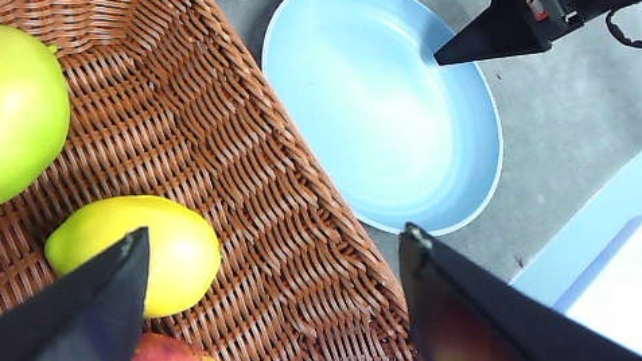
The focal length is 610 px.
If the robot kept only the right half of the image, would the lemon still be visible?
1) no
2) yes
1
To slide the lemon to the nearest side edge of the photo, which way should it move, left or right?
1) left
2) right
1
